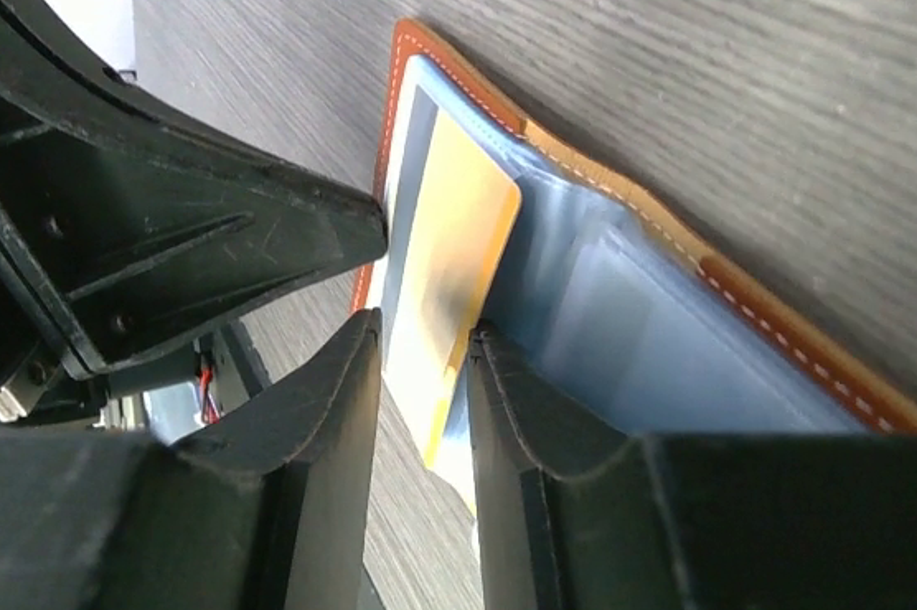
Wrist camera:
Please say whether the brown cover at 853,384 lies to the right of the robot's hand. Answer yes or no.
Yes.
